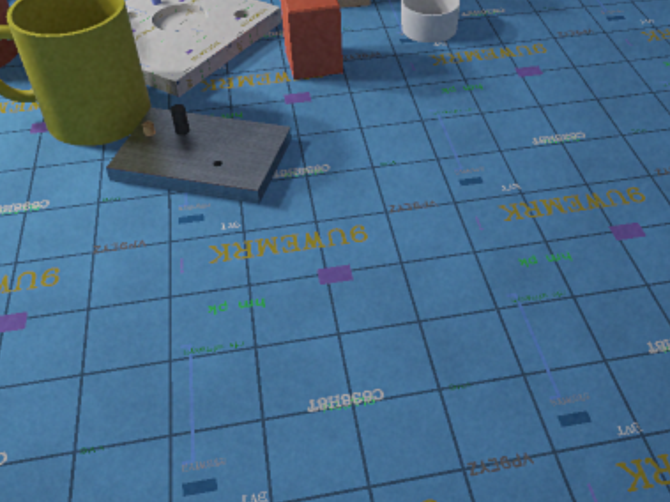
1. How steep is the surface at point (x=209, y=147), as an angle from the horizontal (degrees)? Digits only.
0
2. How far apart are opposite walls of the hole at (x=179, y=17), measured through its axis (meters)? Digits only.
0.05
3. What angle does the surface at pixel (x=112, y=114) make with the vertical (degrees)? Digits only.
0
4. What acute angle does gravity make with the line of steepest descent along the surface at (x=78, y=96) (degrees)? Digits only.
0
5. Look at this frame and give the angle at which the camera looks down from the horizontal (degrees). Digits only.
46
